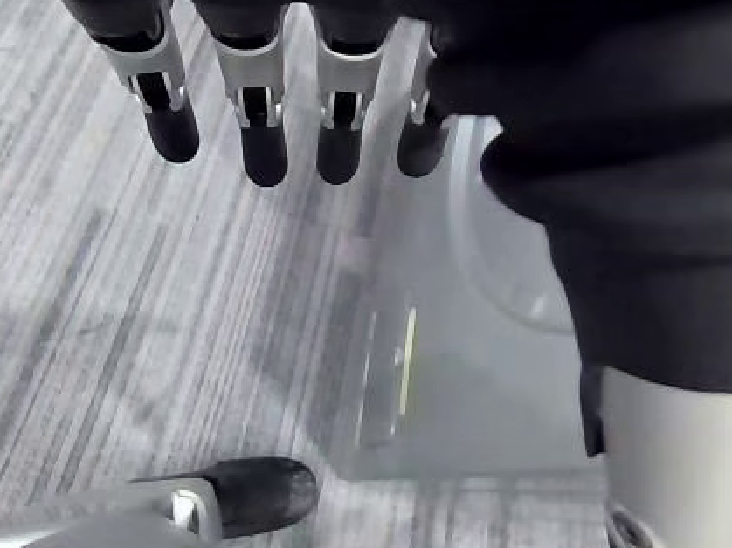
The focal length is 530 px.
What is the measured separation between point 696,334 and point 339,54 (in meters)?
0.090

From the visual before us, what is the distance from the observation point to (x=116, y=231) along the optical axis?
1.875 ft

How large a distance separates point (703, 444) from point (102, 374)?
0.544 metres

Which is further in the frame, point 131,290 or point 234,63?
point 131,290

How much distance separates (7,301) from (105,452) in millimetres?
180

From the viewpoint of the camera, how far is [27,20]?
63.2cm

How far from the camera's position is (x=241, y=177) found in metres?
0.633

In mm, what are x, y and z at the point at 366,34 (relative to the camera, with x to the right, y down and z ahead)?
(0, -48, 103)

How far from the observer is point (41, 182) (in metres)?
0.568

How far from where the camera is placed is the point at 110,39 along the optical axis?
10.4cm

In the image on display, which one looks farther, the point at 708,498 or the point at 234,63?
the point at 234,63

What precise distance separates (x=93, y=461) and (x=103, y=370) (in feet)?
0.271

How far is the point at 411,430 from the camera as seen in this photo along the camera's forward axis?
1.404 ft

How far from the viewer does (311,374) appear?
22.61 inches

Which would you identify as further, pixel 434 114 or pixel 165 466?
pixel 165 466

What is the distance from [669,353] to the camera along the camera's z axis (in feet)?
0.220

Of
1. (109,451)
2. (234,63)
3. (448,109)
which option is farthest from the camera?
(109,451)

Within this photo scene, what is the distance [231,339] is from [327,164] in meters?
0.433

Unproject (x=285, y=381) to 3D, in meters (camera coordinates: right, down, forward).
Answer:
(-0.085, 0.113, 0.565)

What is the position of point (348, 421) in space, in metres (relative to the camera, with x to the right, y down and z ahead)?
(-0.019, 0.155, 0.566)

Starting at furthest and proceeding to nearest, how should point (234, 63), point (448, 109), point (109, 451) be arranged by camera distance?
point (109, 451) → point (234, 63) → point (448, 109)

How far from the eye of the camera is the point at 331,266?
623 millimetres
